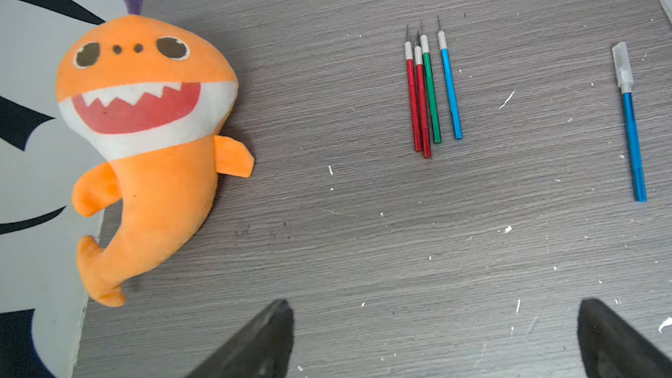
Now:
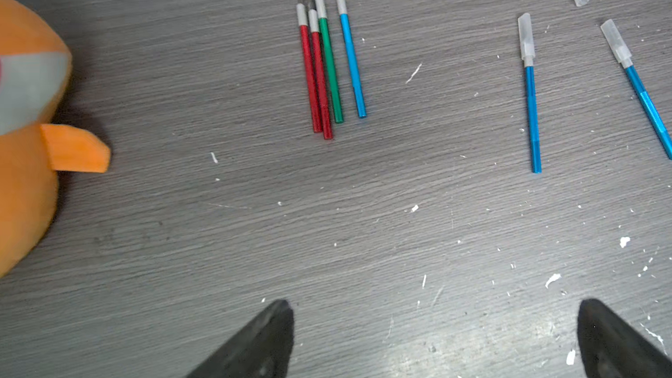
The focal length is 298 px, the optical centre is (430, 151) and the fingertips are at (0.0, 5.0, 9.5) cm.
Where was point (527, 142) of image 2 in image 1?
[628, 169]
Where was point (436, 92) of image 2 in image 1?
[529, 117]
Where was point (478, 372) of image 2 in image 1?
out of view
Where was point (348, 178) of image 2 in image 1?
[444, 194]
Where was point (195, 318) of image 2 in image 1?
[304, 313]
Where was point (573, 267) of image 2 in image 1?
out of view
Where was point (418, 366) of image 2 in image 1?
out of view
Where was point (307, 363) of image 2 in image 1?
[399, 375]
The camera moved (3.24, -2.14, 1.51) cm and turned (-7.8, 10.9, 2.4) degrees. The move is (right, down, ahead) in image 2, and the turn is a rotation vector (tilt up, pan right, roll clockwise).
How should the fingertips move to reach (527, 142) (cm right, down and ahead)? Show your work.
Same point in image 1: (628, 169)
Lens distortion: small
Corrected for the turn = (628, 169) rotated by (7.8, -10.9, -2.4) degrees = (555, 122)
Disparity in x = 555 - 527 = 28 px
Pixels from centre = 555 - 430 = 125 px
Depth = (focal length × move right - pixels from centre × move ahead) / disparity = (298 × 3.24 - 125 × 1.51) / 28 = (965.52 - 188.75) / 28 = 776.77 / 28 = 27.7 cm
Right of the camera = (x - centre x) × depth / focal length = (527 - 430) × 27.7 / 298 = 9.0 cm
Down from the camera = (y - centre y) × depth / focal length = (142 - 151) × 27.7 / 298 = -0.8 cm
From the fingertips = (right, down, depth) - fingertips = (9.0, -0.8, 27.7) - (0.0, 5.0, 9.5) = (9.0, -5.8, 18.2) cm
Is that point where the fingertips would close? no
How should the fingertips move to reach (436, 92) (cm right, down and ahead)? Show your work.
Same point in image 1: (529, 117)
Lens distortion: small
Corrected for the turn = (529, 117) rotated by (7.8, -10.9, -2.4) degrees = (468, 74)
Disparity in x = 468 - 436 = 32 px
Pixels from centre = 468 - 430 = 38 px
Depth = (focal length × move right - pixels from centre × move ahead) / disparity = (298 × 3.24 - 38 × 1.51) / 32 = (965.52 - 57.38) / 32 = 908.14 / 32 = 28.4 cm
Right of the camera ≈ 0.6 cm
Down from the camera ≈ -5.3 cm
From the fingertips = (right, down, depth) - fingertips = (0.6, -5.3, 28.4) - (0.0, 5.0, 9.5) = (0.6, -10.3, 18.9) cm
Is that point where the fingertips would close? no
